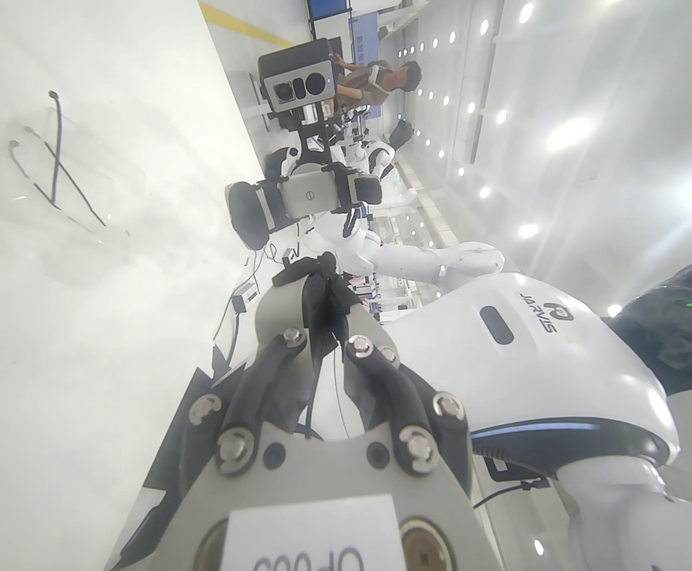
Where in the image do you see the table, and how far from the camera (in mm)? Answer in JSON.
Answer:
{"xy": [108, 334], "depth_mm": 275}

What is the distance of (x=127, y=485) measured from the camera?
0.277 m

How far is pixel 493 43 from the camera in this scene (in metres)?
4.008

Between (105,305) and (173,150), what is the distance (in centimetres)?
28.4

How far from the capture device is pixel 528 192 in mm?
3756

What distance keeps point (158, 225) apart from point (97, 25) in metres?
0.249

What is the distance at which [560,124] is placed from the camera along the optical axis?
318.1 cm

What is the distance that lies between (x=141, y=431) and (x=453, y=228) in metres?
5.745

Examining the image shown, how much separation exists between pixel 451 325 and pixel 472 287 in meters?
0.094

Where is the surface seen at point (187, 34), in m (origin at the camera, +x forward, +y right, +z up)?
(0.477, -0.288, 0.493)

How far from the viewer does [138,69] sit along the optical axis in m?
0.356

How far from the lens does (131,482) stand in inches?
11.05

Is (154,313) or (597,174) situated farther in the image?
(597,174)

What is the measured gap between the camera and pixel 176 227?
392 millimetres

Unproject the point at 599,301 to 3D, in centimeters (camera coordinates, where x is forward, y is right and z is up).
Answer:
(303.8, 336.7, -22.6)

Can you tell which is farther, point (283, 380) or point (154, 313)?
point (154, 313)

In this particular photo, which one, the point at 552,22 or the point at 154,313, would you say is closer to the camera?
the point at 154,313

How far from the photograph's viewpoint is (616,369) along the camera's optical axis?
29.8cm
